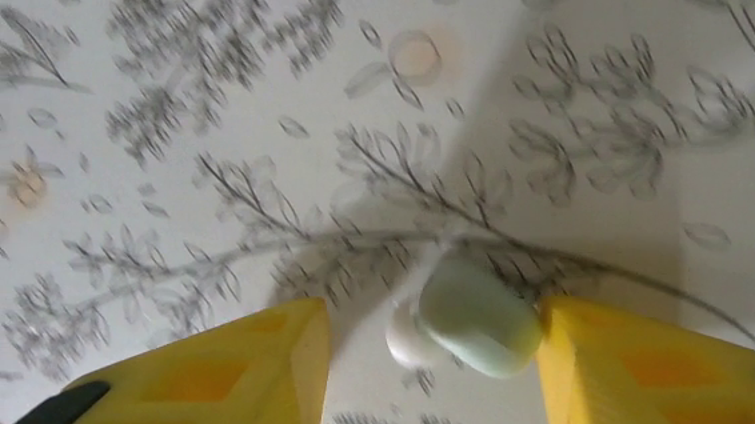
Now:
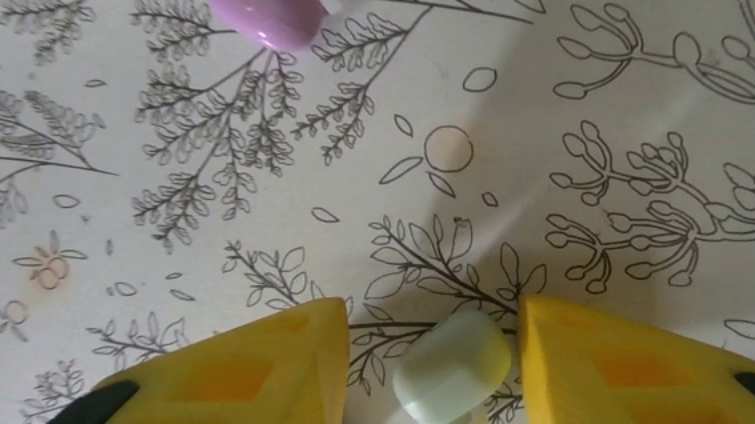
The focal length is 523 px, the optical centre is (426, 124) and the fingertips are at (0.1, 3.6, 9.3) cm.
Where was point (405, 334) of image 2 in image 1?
[371, 244]
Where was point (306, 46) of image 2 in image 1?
out of view
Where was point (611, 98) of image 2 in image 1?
[576, 1]
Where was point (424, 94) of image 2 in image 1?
out of view
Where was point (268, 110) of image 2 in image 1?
[237, 19]
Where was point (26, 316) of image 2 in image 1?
[5, 233]
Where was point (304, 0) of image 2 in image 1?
out of view
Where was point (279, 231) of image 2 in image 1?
[248, 143]
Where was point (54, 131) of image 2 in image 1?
[29, 48]
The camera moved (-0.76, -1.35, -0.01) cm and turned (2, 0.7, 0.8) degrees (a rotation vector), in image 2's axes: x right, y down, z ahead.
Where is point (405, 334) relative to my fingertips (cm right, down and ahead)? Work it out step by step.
In image 1: (371, 244)
Lens distortion: small
Corrected for the turn = (371, 244) rotated by (-2, -0.7, -0.8) degrees = (366, 264)
Shift in y = 264 - 334 = -70 px
Pixels from centre = 264 - 124 = 140 px
Depth = (focal length * move down - pixels from centre * move ahead) / shift = (523 * (-1.35) - 140 * (-0.01)) / (-70) = (-706.05 - (-1.4)) / (-70) = -704.65 / (-70) = 10.1 cm
Right of the camera = (x - centre x) * depth / focal length = (405 - 426) * 10.1 / 523 = -0.4 cm
Down from the camera = (y - centre y) * depth / focal length = (334 - 124) * 10.1 / 523 = 4.1 cm
Offset = (right, down, depth) - fingertips = (-0.4, 4.1, 10.1) - (0.1, 3.6, 9.3) = (-0.5, 0.5, 0.8) cm
Would the fingertips close on that exact spot? yes
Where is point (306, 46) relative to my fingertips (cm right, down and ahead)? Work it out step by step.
In image 1: out of view, so can't triangulate
Estimated depth ≈ 9.4 cm
Right of the camera = (x - centre x) * depth / focal length = (306 - 426) * 9.4 / 523 = -2.2 cm
Down from the camera = (y - centre y) * depth / focal length = (46 - 124) * 9.4 / 523 = -1.4 cm
Offset = (right, down, depth) - fingertips = (-2.2, -1.4, 9.4) - (0.1, 3.6, 9.3) = (-2.3, -5.0, 0.1) cm
Would the fingertips close on that exact spot? no
